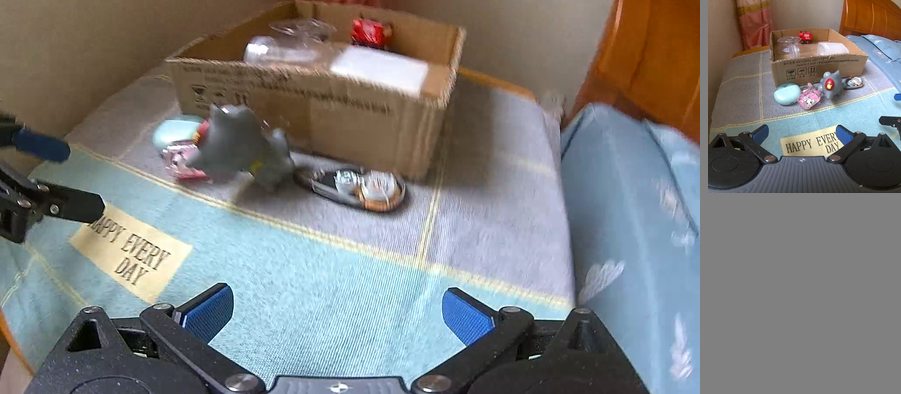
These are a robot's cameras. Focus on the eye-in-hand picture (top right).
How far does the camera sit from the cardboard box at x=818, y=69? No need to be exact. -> 24 centimeters.
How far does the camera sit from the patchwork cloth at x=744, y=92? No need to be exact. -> 24 centimeters.
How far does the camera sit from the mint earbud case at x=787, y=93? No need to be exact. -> 22 centimeters.
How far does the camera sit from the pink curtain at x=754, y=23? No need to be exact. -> 56 centimeters.
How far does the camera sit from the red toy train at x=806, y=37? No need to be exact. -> 37 centimeters.
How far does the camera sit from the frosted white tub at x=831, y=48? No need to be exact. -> 28 centimeters.
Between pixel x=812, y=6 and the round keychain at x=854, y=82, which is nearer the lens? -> The round keychain at x=854, y=82.
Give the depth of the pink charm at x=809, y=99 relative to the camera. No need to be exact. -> 21 centimeters.
